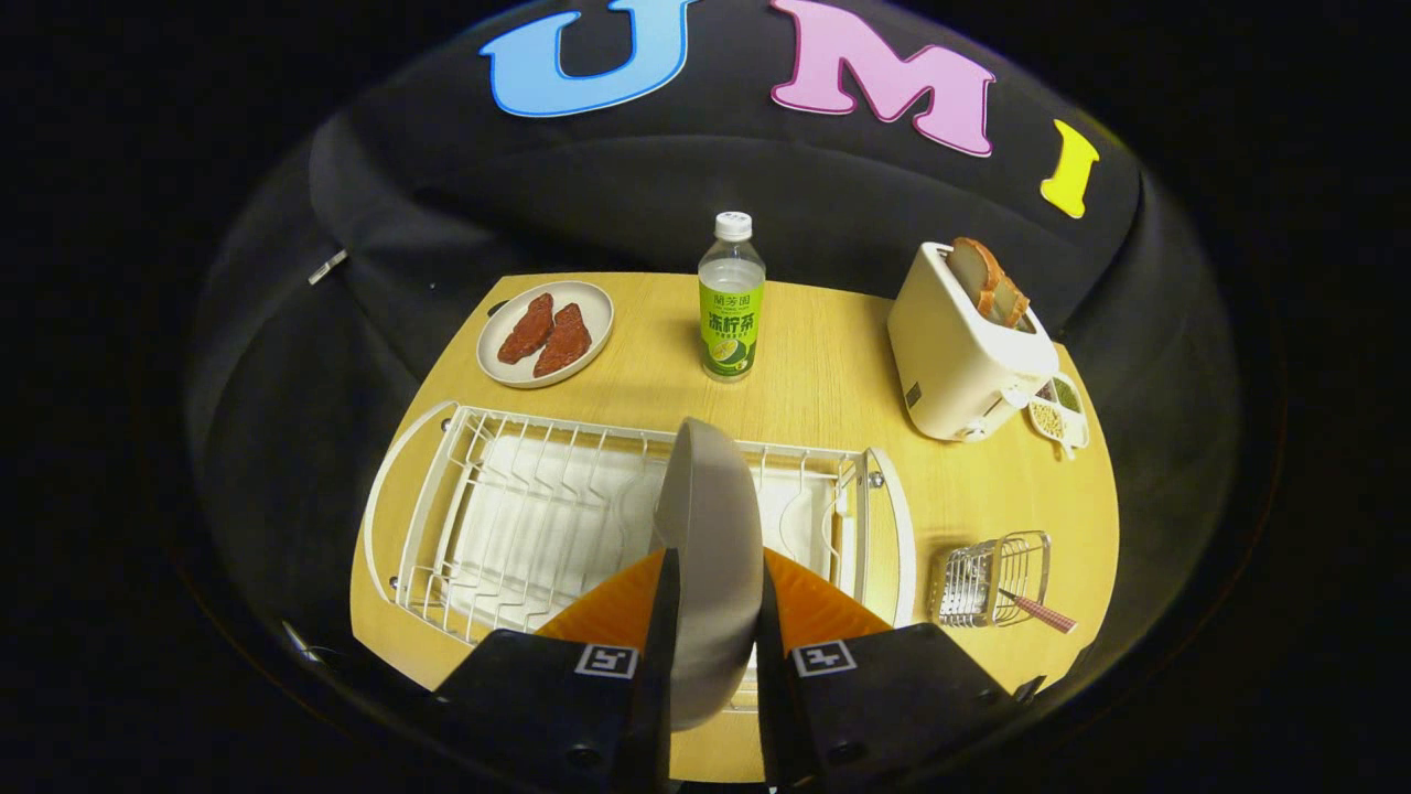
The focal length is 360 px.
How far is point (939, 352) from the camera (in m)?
0.312
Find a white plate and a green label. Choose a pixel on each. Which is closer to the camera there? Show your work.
White plate: pixel (580, 293), depth ≈ 48.2 cm
Green label: pixel (728, 307), depth ≈ 31.1 cm
Comparison: 31.1 < 48.2
Answer: green label
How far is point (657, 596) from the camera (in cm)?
10.1
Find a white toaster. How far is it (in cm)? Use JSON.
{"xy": [977, 365], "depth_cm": 26.0}
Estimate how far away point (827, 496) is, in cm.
32.4
